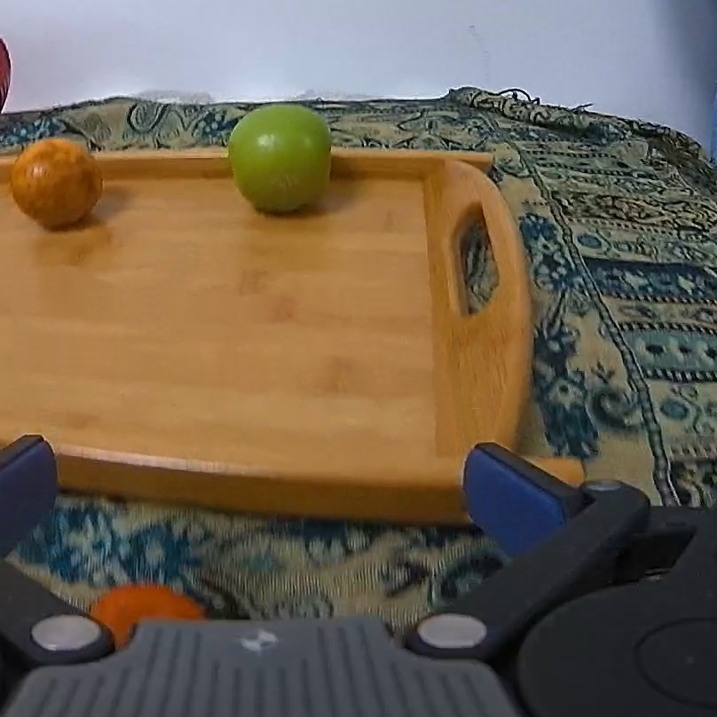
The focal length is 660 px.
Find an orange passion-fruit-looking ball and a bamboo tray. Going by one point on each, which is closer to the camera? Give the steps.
Orange passion-fruit-looking ball: pixel (56, 183), depth ≈ 34.9 cm
Bamboo tray: pixel (180, 339), depth ≈ 27.6 cm
Compare the depths: 27.6 < 34.9
Answer: bamboo tray
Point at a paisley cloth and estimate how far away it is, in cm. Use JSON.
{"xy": [713, 295], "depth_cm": 28.9}
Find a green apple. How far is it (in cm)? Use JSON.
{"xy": [279, 158], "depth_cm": 33.8}
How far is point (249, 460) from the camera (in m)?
0.192
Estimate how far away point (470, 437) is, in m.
0.200
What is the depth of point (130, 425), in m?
0.235
